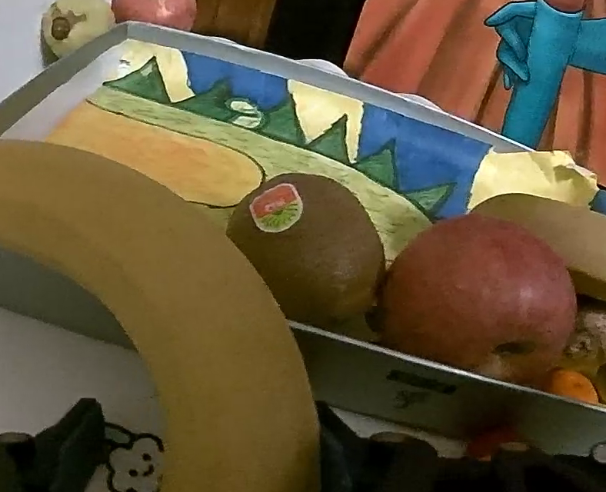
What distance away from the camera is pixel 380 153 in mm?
375

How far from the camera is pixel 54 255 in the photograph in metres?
0.133

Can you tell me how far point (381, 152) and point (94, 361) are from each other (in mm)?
256

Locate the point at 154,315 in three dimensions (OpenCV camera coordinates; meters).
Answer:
(-0.034, 0.016, 0.128)

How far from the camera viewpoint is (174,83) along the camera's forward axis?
0.365 m

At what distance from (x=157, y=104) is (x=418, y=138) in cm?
17.9

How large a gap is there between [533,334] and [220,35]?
0.406 meters

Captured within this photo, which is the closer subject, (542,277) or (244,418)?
(244,418)

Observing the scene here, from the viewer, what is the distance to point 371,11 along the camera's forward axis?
68.0cm

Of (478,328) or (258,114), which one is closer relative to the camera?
(478,328)

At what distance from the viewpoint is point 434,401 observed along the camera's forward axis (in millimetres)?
182

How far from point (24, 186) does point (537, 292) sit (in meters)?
0.158

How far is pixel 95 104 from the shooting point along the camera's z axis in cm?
31.3

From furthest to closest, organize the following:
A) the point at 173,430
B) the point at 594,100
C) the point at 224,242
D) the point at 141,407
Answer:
the point at 594,100
the point at 141,407
the point at 224,242
the point at 173,430

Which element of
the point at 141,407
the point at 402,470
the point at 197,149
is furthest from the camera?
the point at 197,149

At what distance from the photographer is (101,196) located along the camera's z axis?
138 mm

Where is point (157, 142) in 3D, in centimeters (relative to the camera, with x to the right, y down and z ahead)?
(-7.8, -5.7, 29.9)

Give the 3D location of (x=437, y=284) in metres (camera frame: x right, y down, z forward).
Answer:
(0.043, 0.012, 0.177)

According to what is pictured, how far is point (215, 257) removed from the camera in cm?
13.9

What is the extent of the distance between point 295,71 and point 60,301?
0.853 feet

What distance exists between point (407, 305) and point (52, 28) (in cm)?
29.8

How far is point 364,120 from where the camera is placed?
0.386m

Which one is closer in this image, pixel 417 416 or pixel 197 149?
pixel 417 416
